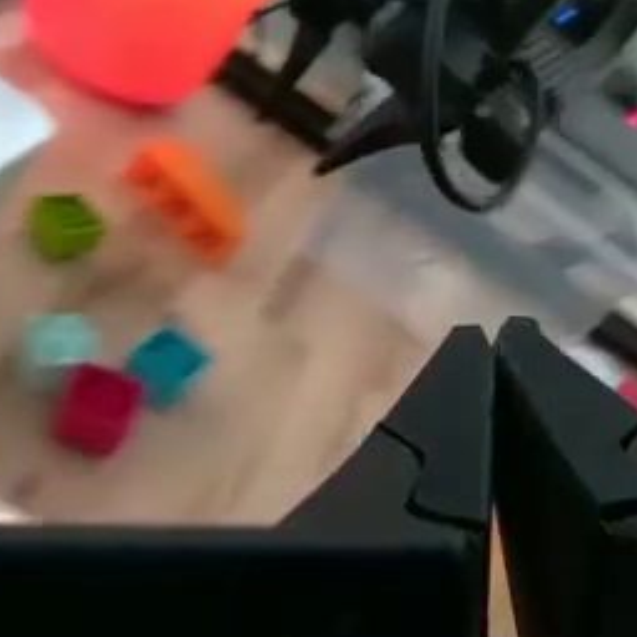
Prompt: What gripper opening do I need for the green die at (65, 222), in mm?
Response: 38 millimeters wide.

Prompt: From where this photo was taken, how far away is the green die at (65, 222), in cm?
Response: It's about 44.6 centimeters away.

